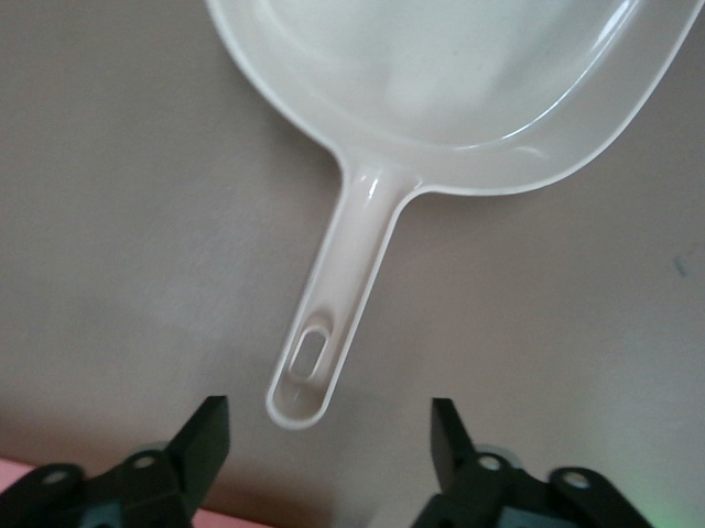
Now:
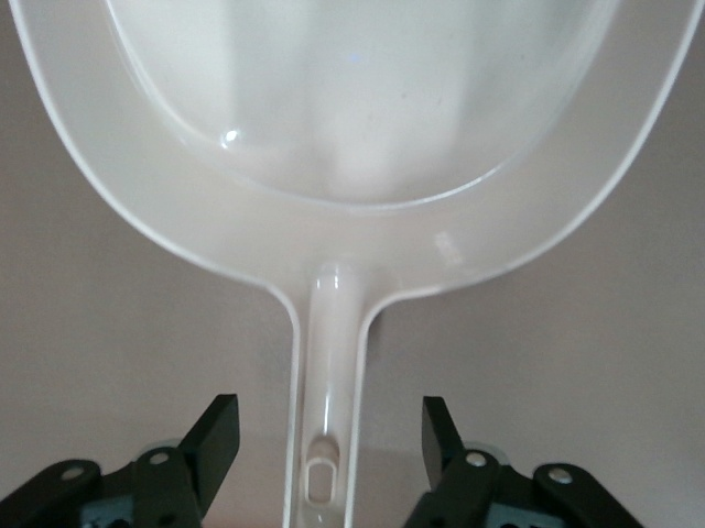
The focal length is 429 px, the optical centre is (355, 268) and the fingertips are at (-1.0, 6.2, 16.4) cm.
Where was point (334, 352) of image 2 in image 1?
[359, 237]
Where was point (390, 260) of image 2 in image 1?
[425, 164]
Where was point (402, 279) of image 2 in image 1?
[438, 178]
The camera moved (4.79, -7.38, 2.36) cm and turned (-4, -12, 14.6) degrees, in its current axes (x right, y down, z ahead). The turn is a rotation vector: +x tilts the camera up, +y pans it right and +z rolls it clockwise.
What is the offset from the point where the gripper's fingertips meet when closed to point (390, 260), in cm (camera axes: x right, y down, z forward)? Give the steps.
Same point in image 1: (425, 164)
Lens distortion: small
Corrected for the turn = (425, 164) rotated by (4, 12, -14.6) degrees = (488, 98)
Disparity in y = 98 - 260 = -162 px
Pixels from centre = 98 - 268 = -170 px
Depth = (focal length * move down - pixels from centre * move ahead) / disparity = (429 * (-7.38) - (-170) * 2.36) / (-162) = (-3166.02 - (-401.2)) / (-162) = -2764.82 / (-162) = 17.1 cm
Right of the camera = (x - centre x) * depth / focal length = (390 - 355) * 17.1 / 429 = 1.4 cm
Down from the camera = (y - centre y) * depth / focal length = (260 - 268) * 17.1 / 429 = -0.3 cm
Offset = (right, down, depth) - fingertips = (1.4, -0.3, 17.1) - (-1.0, 6.2, 16.4) = (2.4, -6.5, 0.7) cm
Would closing now pinch that exact spot? no
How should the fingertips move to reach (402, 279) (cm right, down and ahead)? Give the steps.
Same point in image 1: (438, 178)
Lens distortion: small
Corrected for the turn = (438, 178) rotated by (4, 12, -14.6) degrees = (506, 108)
Disparity in y = 108 - 279 = -171 px
Pixels from centre = 108 - 268 = -160 px
Depth = (focal length * move down - pixels from centre * move ahead) / disparity = (429 * (-7.38) - (-160) * 2.36) / (-171) = (-3166.02 - (-377.6)) / (-171) = -2788.42 / (-171) = 16.3 cm
Right of the camera = (x - centre x) * depth / focal length = (402 - 355) * 16.3 / 429 = 1.8 cm
Down from the camera = (y - centre y) * depth / focal length = (279 - 268) * 16.3 / 429 = 0.4 cm
Offset = (right, down, depth) - fingertips = (1.8, 0.4, 16.3) - (-1.0, 6.2, 16.4) = (2.8, -5.8, -0.1) cm
Would closing now pinch that exact spot? no
